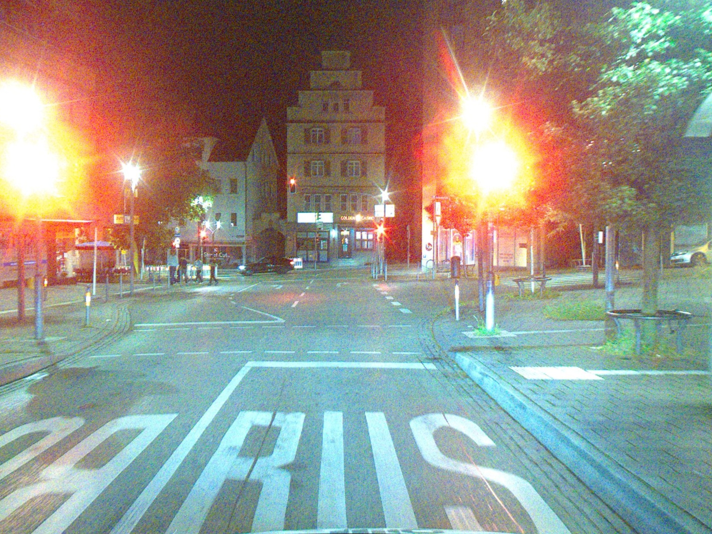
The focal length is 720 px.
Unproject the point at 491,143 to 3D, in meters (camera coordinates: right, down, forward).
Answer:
(2.15, -1.87, 11.39)

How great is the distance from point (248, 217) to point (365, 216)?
11.2 metres

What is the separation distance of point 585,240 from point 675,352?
2772cm

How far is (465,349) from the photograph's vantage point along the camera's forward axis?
11.7 meters

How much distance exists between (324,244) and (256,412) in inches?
2720

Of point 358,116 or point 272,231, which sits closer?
point 358,116

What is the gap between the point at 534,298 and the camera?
2145cm

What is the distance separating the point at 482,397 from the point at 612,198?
137 inches

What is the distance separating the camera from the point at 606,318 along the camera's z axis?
15602mm

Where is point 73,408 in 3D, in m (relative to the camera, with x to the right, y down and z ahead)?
(-2.92, 1.39, 7.42)

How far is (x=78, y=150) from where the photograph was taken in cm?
3527

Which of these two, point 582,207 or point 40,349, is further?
point 40,349

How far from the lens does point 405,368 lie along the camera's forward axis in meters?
10.1

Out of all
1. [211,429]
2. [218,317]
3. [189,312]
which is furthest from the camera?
[189,312]

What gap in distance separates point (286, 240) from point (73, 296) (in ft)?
138

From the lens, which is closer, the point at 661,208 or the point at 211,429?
the point at 211,429

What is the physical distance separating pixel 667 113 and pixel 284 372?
6.20 m

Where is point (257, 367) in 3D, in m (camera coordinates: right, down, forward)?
(-1.37, 1.33, 9.94)

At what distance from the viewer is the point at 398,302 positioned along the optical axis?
23278 millimetres

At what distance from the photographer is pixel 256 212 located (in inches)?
2788

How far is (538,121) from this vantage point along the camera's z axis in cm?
1099

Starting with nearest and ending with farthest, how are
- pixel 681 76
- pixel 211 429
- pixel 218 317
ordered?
1. pixel 211 429
2. pixel 681 76
3. pixel 218 317

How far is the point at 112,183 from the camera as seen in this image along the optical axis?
161ft
